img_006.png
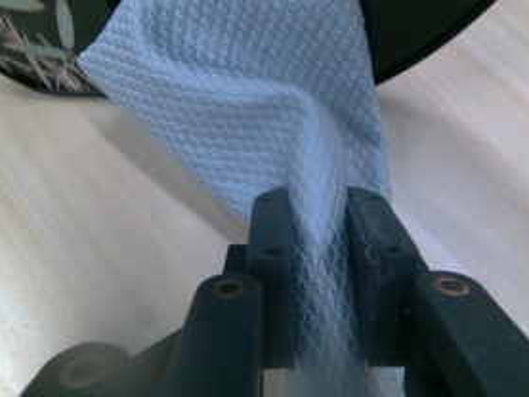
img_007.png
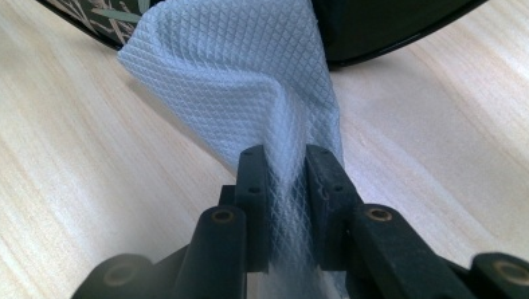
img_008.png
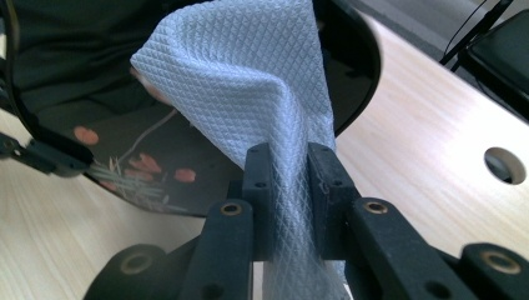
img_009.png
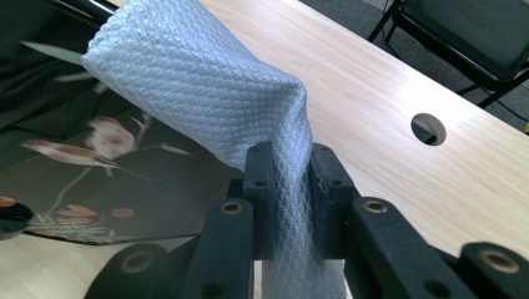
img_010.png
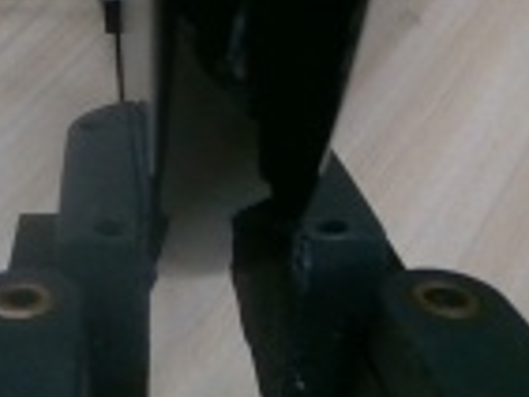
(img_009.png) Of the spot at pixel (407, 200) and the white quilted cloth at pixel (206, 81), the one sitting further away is the spot at pixel (407, 200).
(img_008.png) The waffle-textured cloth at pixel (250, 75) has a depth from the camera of 10 centimeters.
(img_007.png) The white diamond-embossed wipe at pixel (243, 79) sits 9 centimeters from the camera.
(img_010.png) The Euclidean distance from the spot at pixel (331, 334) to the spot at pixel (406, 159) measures 13 centimeters.
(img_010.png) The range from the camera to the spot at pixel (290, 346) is 8 centimeters.
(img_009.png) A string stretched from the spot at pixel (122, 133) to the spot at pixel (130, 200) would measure 8 centimeters.
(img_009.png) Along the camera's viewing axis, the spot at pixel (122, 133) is 13 centimeters out.
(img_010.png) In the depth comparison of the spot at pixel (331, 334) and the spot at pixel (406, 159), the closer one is the spot at pixel (331, 334).
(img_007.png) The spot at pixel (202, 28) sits 9 centimeters from the camera.
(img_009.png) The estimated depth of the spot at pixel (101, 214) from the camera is 20 centimeters.
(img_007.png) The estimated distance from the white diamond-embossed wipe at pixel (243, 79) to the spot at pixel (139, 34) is 3 centimeters.
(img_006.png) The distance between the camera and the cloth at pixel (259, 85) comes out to 10 centimeters.
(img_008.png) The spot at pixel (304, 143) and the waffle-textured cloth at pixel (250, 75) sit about 3 centimeters from each other.
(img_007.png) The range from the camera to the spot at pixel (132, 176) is 12 centimeters.
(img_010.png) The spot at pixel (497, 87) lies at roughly 23 centimeters from the camera.
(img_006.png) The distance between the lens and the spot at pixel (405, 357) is 8 centimeters.
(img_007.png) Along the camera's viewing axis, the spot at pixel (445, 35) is 13 centimeters out.
